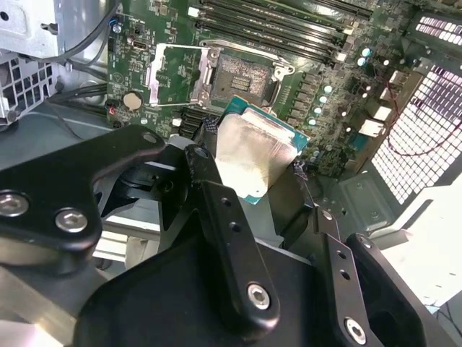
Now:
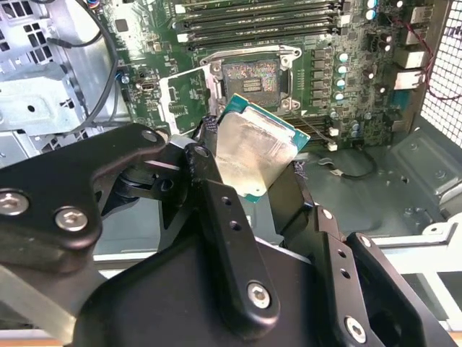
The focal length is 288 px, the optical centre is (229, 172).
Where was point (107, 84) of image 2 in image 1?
[99, 26]
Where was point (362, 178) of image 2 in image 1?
hidden
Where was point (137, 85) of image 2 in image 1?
[128, 40]
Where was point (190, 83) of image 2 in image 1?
[182, 58]
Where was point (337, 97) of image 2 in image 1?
[310, 122]
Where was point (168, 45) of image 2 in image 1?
[175, 13]
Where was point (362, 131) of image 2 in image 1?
[319, 159]
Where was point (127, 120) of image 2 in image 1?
[103, 71]
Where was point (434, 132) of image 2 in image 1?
[378, 179]
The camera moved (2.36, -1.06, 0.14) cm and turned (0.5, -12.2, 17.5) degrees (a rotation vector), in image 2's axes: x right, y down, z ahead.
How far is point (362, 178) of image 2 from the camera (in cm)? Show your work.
In image 1: hidden, so can't triangulate
Depth ≈ 30.5 cm
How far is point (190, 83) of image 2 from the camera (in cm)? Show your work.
In image 1: (182, 58)
Lens distortion: small
Corrected for the turn = (182, 58) rotated by (-0.5, 12.2, -17.5) degrees = (212, 73)
Shift in x = 212 - 190 = 22 px
Pixels from centre = 212 - 229 = -17 px
Depth = (focal length · move right - pixels from centre · move ahead) / shift = (288 · 2.36 - (-17) · 0.14) / 22 = (679.68 - (-2.38)) / 22 = 682.06 / 22 = 31.0 cm
